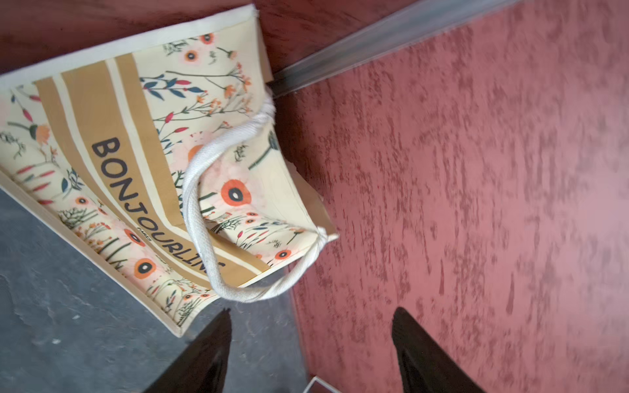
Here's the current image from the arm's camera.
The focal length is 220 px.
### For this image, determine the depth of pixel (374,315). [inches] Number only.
19.2

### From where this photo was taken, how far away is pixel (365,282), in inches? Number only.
18.8

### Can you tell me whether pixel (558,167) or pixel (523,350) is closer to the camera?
pixel (558,167)

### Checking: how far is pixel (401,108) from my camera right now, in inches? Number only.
13.5

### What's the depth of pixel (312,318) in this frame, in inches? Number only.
25.1

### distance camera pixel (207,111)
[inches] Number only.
9.1

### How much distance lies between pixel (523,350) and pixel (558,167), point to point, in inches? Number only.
10.1

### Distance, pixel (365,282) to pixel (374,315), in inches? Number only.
3.0

